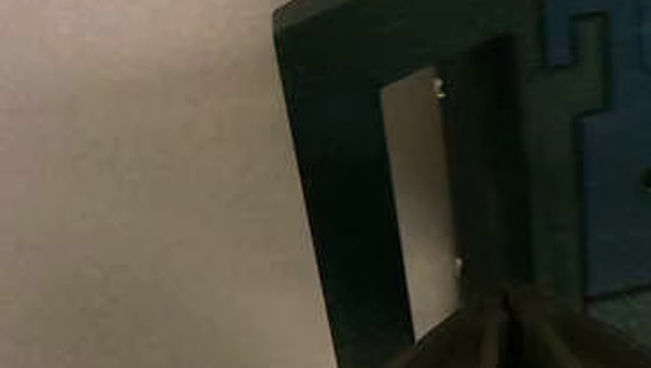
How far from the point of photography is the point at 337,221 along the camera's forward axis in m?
0.135

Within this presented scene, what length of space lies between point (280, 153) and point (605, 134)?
0.084m

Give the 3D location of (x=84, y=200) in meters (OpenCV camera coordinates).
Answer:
(-0.055, 0.004, 0.190)

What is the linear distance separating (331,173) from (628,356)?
64mm

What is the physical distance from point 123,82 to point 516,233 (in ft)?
0.307

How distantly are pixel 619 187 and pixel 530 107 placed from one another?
0.024 metres

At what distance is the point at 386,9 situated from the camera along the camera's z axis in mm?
120

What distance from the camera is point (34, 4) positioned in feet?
0.562

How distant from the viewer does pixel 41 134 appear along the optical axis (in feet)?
0.599

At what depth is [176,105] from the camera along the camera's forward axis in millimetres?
181

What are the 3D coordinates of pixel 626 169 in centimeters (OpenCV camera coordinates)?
(5.3, -0.3, 13.0)

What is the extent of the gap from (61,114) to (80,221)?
0.087ft

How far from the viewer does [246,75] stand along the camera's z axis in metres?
0.179

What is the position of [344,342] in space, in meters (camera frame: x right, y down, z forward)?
(0.004, 0.029, 0.143)

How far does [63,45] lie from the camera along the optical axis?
175 mm

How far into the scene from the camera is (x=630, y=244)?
13.6cm

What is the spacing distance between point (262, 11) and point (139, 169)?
0.047 m

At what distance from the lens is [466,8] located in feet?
0.392
